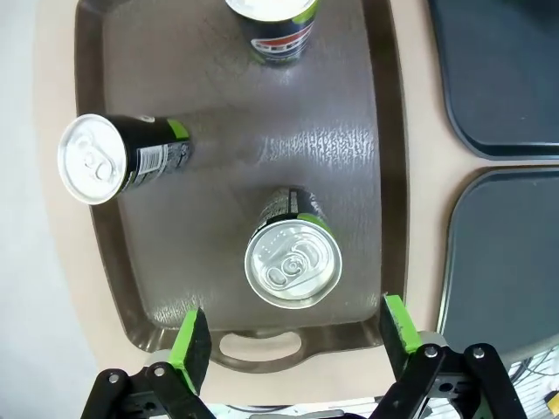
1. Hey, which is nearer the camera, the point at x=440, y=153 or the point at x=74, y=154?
point at x=74, y=154
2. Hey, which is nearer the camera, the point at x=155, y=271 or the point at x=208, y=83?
point at x=208, y=83
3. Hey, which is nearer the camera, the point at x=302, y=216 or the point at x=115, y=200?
point at x=302, y=216
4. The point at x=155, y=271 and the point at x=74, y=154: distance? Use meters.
0.173
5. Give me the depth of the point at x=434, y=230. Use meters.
0.288
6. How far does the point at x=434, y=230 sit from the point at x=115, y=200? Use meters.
0.315
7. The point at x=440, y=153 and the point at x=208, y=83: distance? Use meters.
0.221
